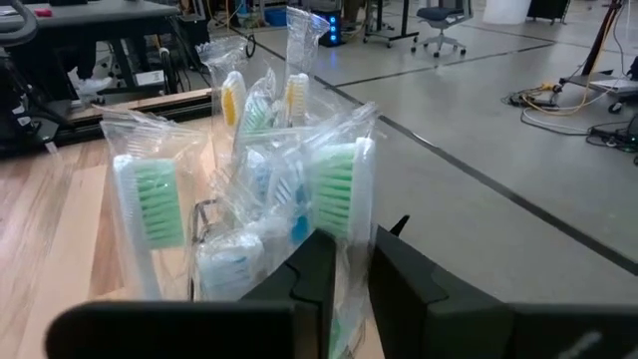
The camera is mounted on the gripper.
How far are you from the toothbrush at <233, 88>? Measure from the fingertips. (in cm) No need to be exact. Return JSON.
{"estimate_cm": 11}
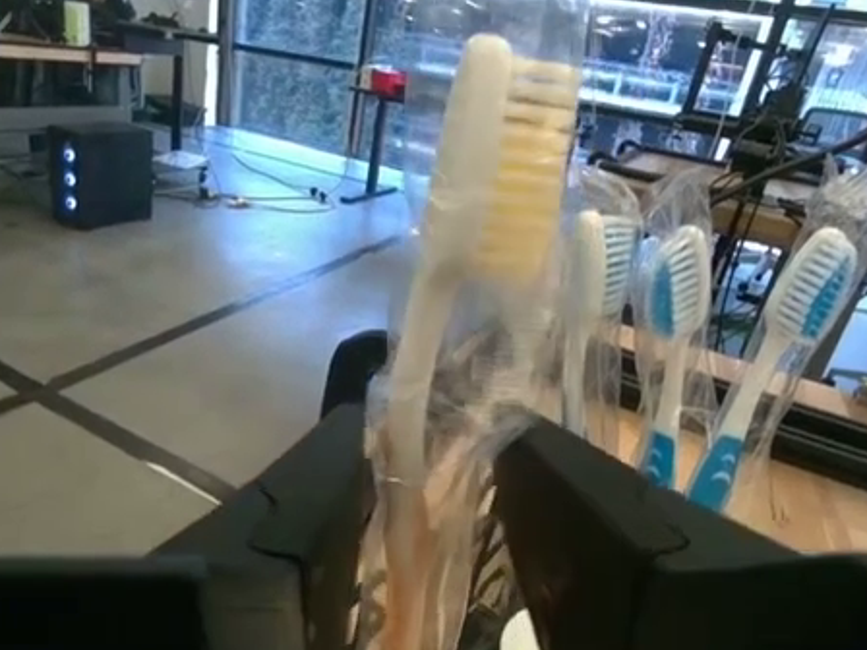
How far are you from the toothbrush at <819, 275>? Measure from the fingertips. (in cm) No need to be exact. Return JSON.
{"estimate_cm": 12}
